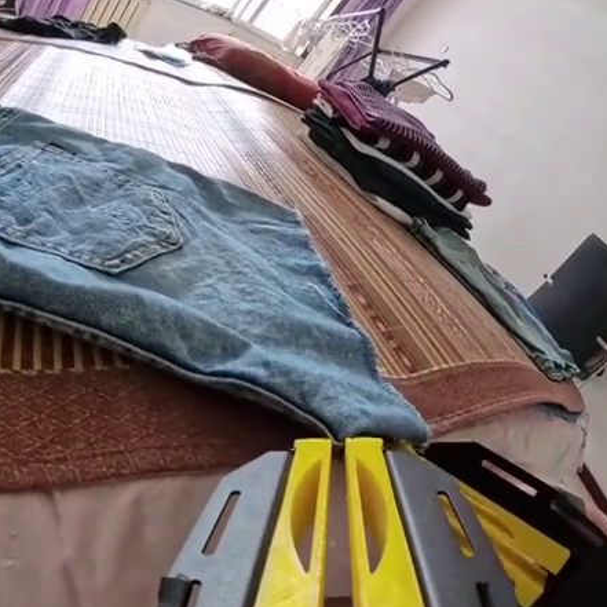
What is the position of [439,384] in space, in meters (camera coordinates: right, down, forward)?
(0.197, 0.109, 0.530)

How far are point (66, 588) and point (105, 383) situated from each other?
0.521ft

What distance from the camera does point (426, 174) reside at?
1.31 metres

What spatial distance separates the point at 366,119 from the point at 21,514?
1.25 metres

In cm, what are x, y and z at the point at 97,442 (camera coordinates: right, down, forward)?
(-15.1, 8.9, 24.5)

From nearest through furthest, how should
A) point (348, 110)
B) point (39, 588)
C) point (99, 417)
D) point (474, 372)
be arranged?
point (39, 588), point (99, 417), point (474, 372), point (348, 110)

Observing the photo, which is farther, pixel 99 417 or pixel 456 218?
pixel 456 218

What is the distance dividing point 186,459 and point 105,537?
0.274 ft

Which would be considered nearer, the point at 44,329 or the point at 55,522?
the point at 55,522

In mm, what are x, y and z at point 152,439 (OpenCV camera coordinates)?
(-116, 95, 267)

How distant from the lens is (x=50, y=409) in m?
0.25

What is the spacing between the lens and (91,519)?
0.690ft

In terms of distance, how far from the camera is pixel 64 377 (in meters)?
0.28

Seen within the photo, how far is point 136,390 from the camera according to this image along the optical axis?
300mm

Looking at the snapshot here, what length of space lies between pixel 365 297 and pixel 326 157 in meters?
0.82

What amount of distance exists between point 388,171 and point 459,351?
782mm

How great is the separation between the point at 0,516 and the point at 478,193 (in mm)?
1570

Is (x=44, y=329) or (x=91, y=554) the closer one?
(x=91, y=554)

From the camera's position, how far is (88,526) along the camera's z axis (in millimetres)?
207

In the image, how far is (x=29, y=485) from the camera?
0.20m

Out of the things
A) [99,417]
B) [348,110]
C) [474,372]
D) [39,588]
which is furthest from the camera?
[348,110]

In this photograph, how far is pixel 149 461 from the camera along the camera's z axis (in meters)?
0.25

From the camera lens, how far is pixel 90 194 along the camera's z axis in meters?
0.43
